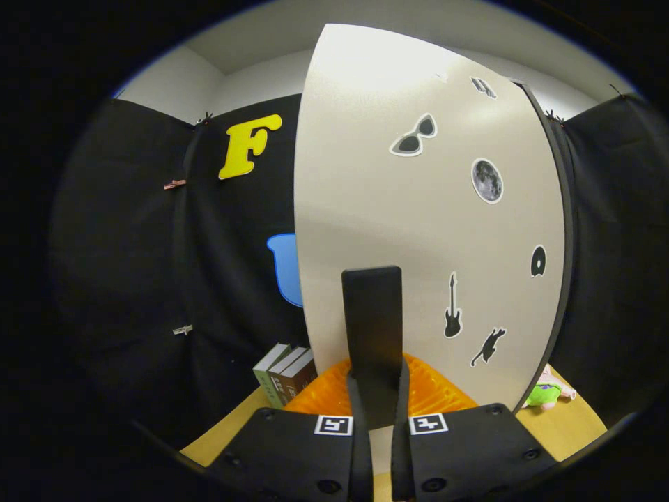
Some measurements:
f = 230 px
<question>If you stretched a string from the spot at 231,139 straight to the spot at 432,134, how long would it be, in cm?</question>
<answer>roughly 93.0 centimeters</answer>
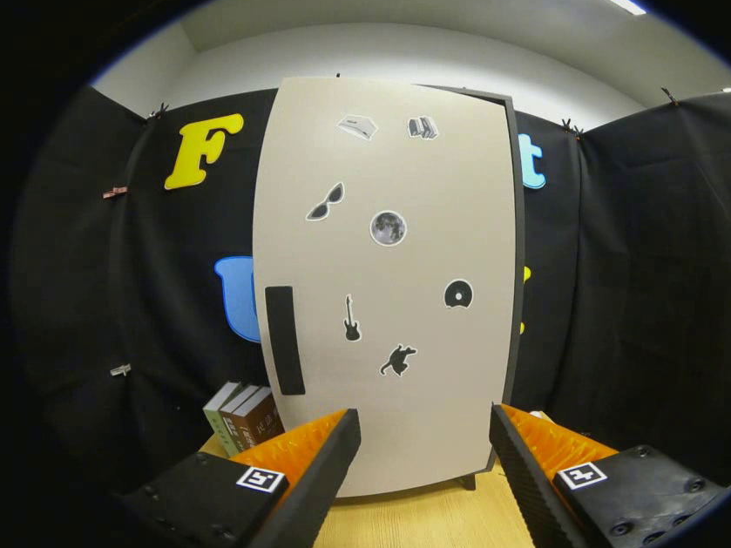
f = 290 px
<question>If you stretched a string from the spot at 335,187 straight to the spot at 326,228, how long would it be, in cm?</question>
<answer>roughly 4.6 centimeters</answer>
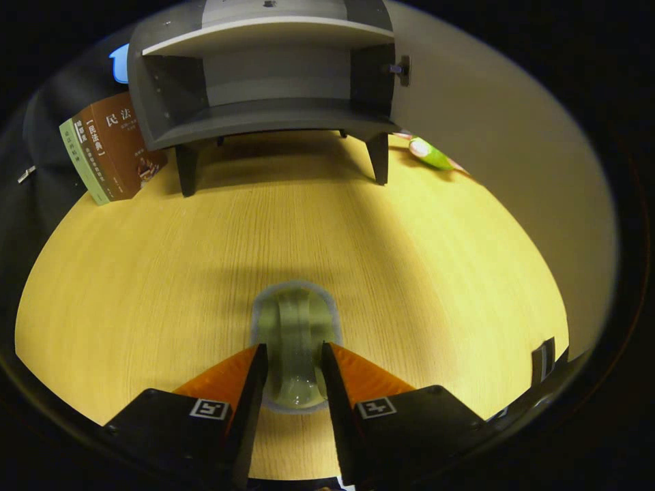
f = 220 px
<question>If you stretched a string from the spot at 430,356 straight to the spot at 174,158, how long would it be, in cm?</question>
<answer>roughly 66.3 centimeters</answer>
